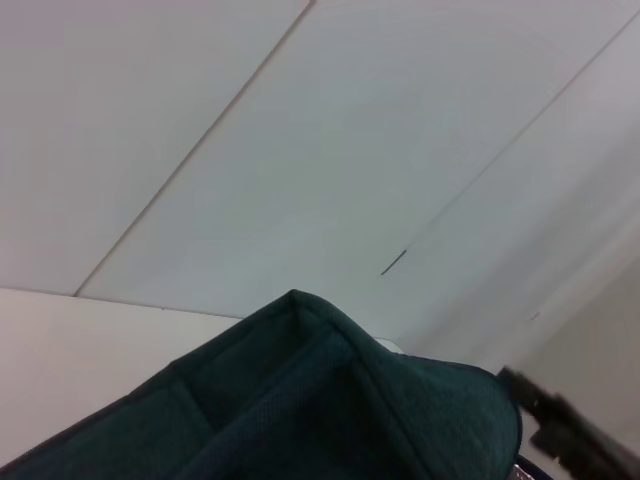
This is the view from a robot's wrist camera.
Query: Which lies at the greater depth: pixel 203,338 or pixel 630,218?
Result: pixel 630,218
Query: What depth does the camera see pixel 473,355 at (millimetres)?
Result: 1317
Query: Between pixel 155,263 and pixel 601,195, which is nearer the lens?
Result: pixel 155,263
Query: Estimate the depth separation of pixel 589,258 relative to pixel 44,21. Use millimetres.
Result: 972
Query: How far off is pixel 203,338 from pixel 155,263 (millimetres)?
Result: 99
